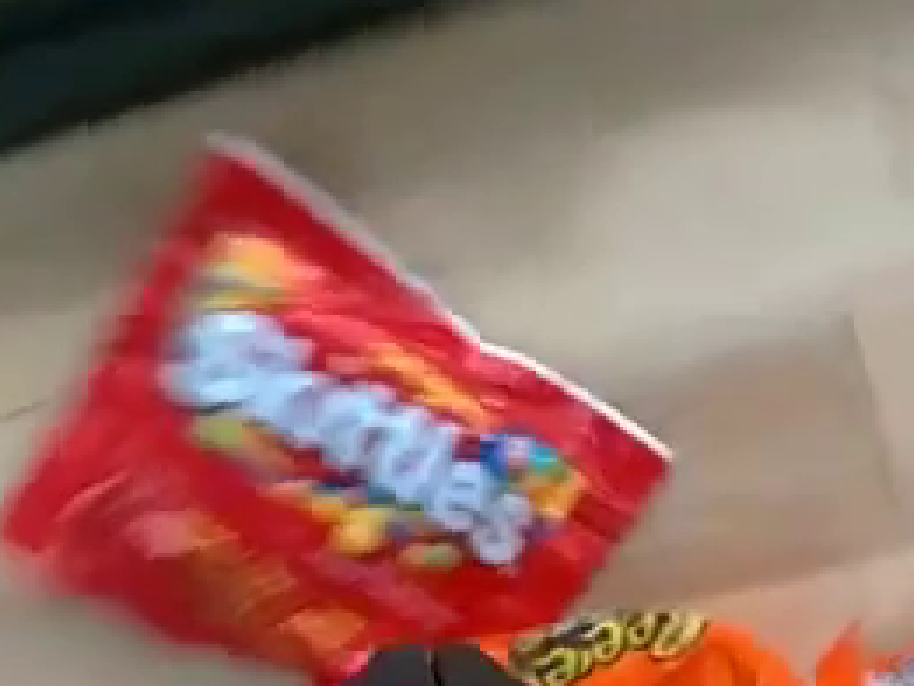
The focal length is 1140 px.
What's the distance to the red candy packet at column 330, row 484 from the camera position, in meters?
0.167 m
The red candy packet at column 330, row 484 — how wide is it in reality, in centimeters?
7.6 cm
